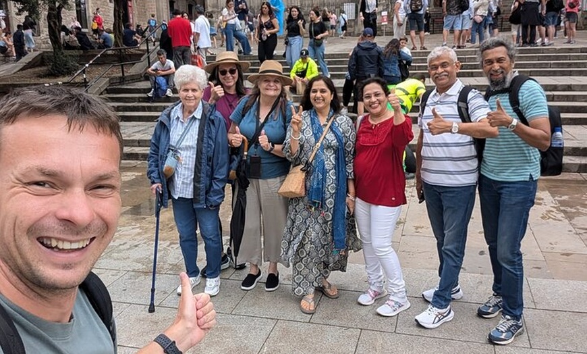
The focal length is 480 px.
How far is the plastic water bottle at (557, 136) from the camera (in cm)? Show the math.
Edges: (558, 127), (557, 147)
Real span ≈ 13.2 cm
Apparent span = √((558 - 557)² + (147 - 127)²) = 20 px
Depth = focal length · real span / apparent span = 480 · 13.2 / 20 = 316.8 cm
